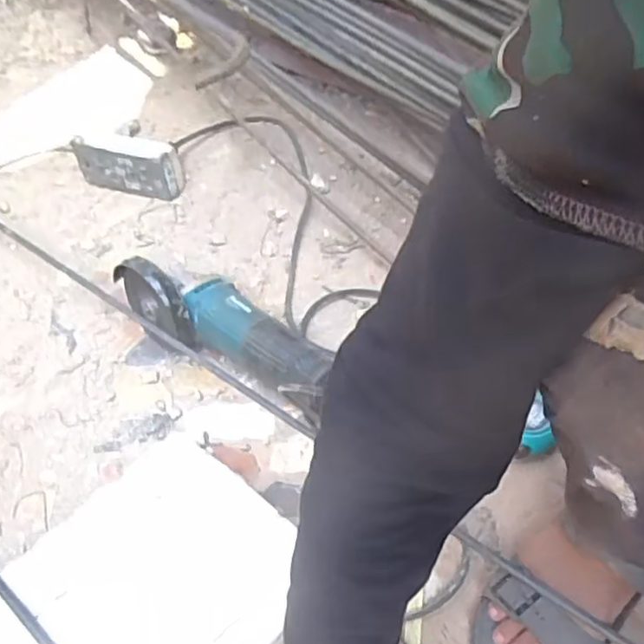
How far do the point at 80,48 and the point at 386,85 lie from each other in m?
0.577

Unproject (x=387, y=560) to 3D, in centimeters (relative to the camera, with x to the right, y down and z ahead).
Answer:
(3.5, 12.5, 29.8)

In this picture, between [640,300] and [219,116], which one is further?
[219,116]

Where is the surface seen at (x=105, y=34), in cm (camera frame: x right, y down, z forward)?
(-33.6, -43.0, 116.1)

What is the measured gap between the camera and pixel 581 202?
180mm

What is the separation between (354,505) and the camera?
0.292 metres

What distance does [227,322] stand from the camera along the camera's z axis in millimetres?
684

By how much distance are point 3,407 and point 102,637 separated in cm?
37.0

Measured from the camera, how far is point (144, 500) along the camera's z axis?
51.0cm

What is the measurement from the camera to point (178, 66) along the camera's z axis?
3.562 ft

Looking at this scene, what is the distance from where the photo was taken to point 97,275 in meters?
0.828

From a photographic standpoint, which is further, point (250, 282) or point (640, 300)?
point (250, 282)

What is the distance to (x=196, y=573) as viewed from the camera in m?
0.463

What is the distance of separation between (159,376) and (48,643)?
0.335m

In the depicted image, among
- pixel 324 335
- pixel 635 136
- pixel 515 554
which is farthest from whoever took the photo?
pixel 324 335

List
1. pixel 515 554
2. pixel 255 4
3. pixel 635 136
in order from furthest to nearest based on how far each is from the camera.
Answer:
pixel 255 4 > pixel 515 554 > pixel 635 136

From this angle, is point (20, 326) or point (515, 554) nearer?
point (515, 554)

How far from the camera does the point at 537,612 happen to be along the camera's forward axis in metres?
0.457

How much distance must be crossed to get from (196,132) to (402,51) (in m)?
0.307

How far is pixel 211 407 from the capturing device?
2.248 ft

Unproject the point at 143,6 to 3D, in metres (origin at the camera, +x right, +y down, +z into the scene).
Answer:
(-0.254, -0.437, 1.078)

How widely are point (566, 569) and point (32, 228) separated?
0.785m

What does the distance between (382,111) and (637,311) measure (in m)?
0.829
